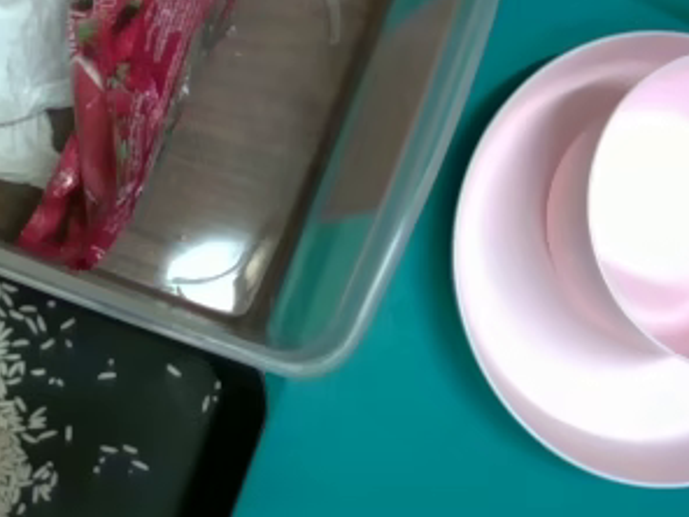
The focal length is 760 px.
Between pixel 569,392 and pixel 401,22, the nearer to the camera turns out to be pixel 401,22.
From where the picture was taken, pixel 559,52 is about 14.0 inches away.
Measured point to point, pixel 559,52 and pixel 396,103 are 5.1 inches apart.
